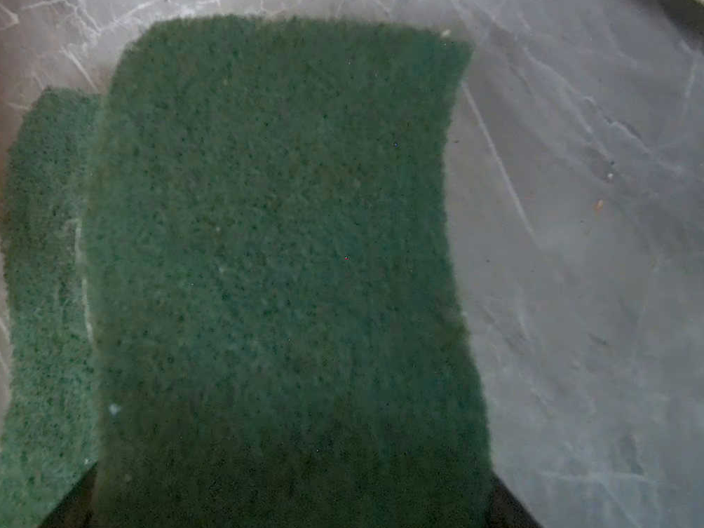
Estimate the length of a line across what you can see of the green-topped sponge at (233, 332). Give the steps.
Real size ≈ 6.4 cm
Edges: (92, 334), (465, 331)
Size in pixels = √((465 − 92)² + (334 − 331)²) = 373 px
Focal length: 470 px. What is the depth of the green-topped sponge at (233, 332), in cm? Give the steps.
Distance = focal length × real size / size in pixels = 470 × 6.4 / 373 = 8.1 cm
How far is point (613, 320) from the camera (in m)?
0.142
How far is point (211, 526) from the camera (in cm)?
7.4
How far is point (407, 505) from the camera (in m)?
0.073
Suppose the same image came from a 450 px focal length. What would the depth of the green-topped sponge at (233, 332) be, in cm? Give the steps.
Distance = focal length × real size / size in pixels = 450 × 6.4 / 373 = 7.7 cm
